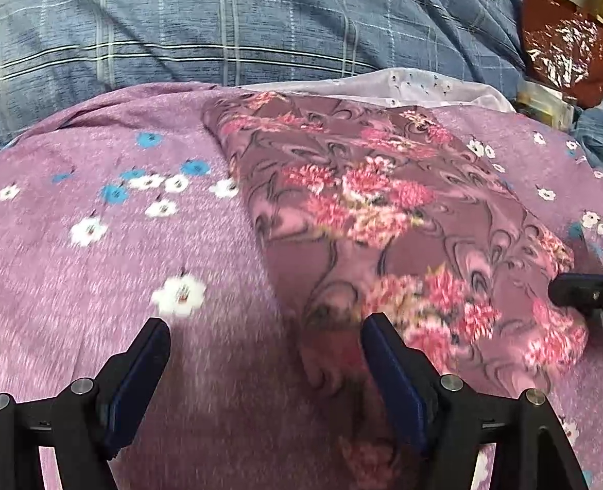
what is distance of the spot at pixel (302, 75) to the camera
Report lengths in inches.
14.2 in.

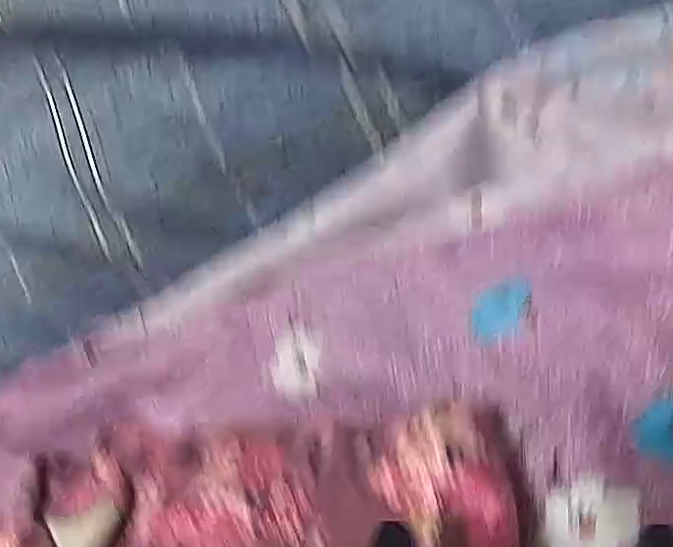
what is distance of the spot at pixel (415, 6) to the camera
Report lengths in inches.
9.7 in.

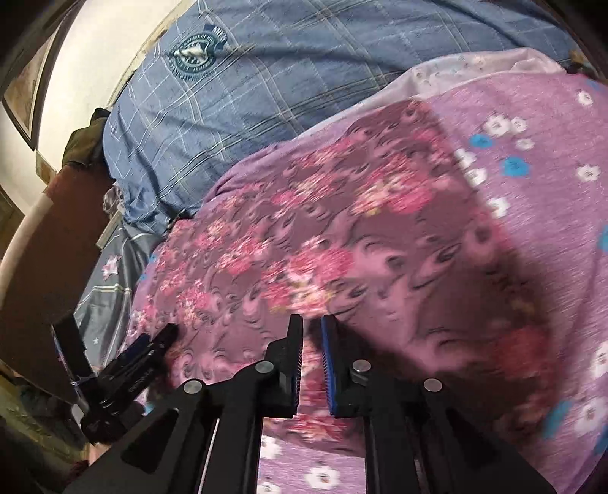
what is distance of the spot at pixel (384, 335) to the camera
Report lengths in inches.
4.1 in.

